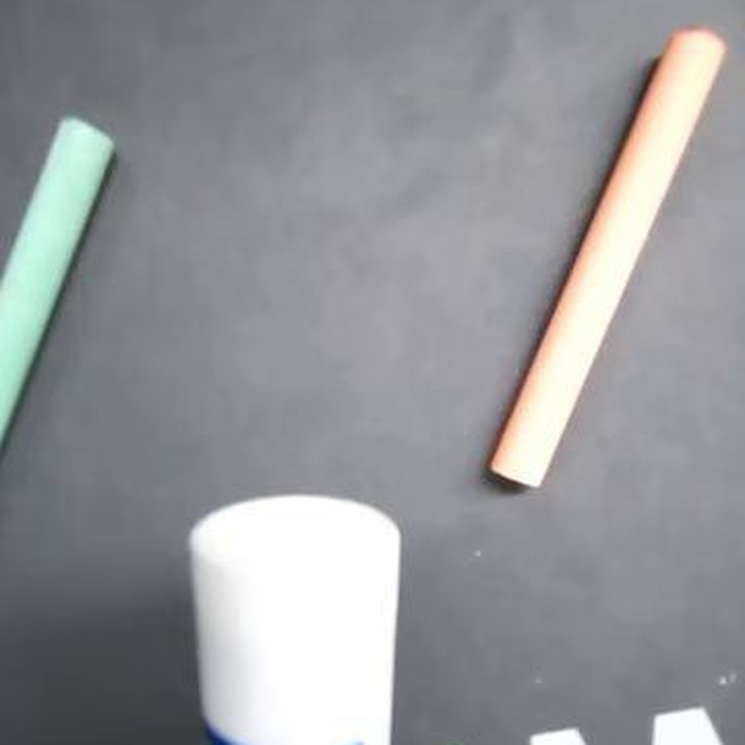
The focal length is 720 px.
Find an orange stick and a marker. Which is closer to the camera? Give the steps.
Orange stick: at (692, 58), depth ≈ 11.5 cm
Marker: at (301, 698), depth ≈ 8.0 cm
Depths: 8.0 < 11.5
Closer: marker
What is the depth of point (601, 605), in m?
0.137
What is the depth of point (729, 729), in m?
0.138
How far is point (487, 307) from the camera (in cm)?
13.2
